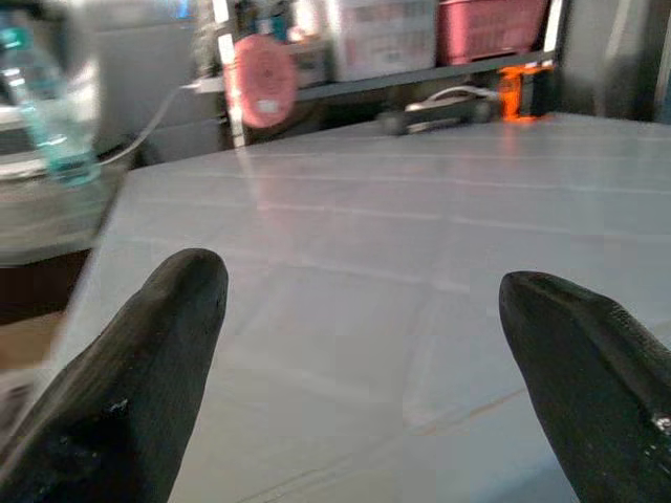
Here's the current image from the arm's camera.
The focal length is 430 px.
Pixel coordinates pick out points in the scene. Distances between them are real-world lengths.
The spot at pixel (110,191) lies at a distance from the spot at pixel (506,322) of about 66 cm.
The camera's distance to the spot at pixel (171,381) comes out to 7 cm.
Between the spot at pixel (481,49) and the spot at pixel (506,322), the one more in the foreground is the spot at pixel (506,322).
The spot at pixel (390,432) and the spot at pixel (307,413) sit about 4 cm from each other.
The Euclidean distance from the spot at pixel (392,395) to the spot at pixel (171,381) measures 15 cm.
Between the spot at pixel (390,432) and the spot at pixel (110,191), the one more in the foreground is the spot at pixel (390,432).
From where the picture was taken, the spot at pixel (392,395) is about 20 cm away.
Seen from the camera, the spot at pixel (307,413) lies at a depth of 20 cm.
